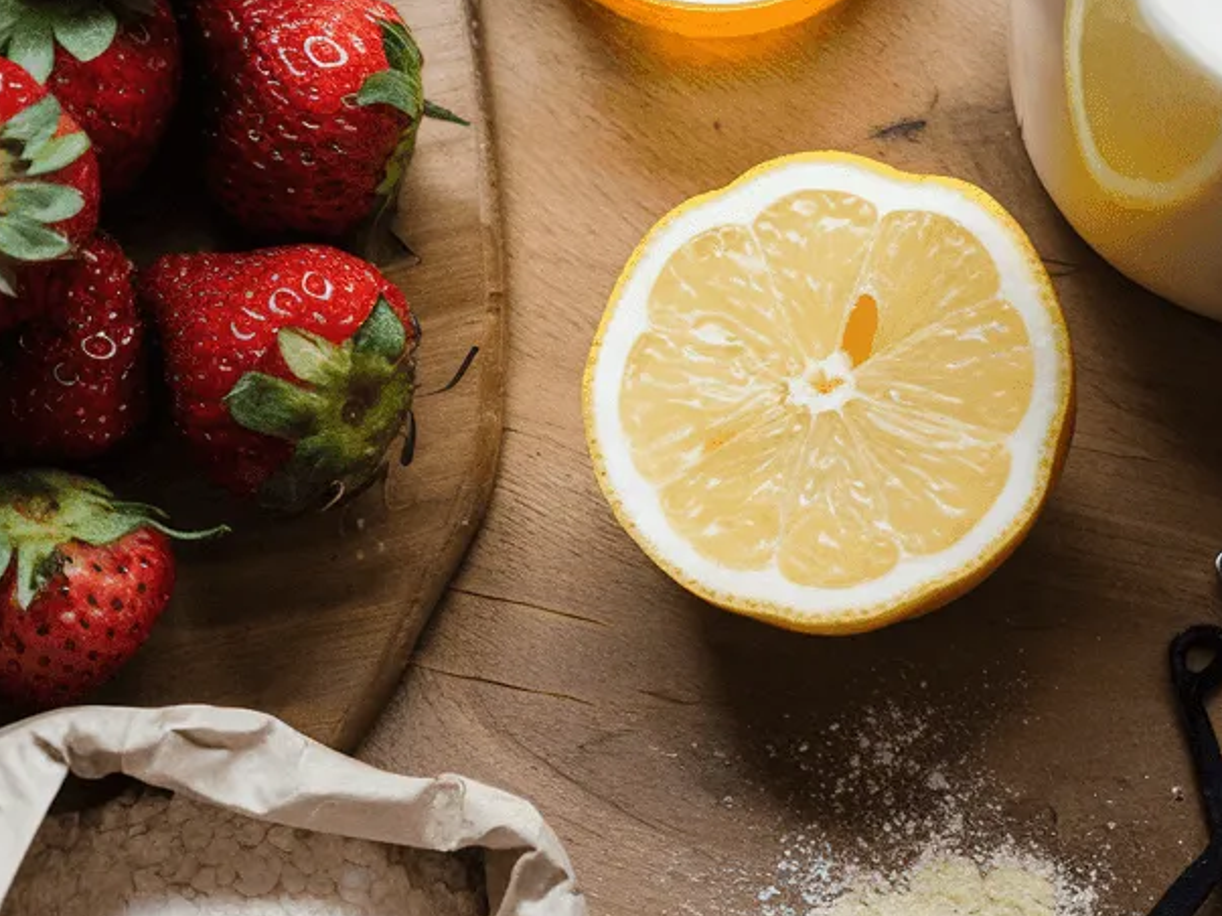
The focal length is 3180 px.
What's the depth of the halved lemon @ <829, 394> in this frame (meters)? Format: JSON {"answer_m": 0.427}
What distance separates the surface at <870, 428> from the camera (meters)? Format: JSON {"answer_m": 0.426}
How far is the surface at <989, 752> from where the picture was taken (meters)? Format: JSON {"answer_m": 0.441}
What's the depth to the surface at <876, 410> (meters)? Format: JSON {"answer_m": 0.427}
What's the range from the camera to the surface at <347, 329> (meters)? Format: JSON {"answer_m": 0.416}
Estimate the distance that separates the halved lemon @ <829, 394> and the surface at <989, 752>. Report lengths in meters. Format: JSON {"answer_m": 0.056}
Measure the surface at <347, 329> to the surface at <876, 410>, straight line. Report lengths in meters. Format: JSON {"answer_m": 0.071}
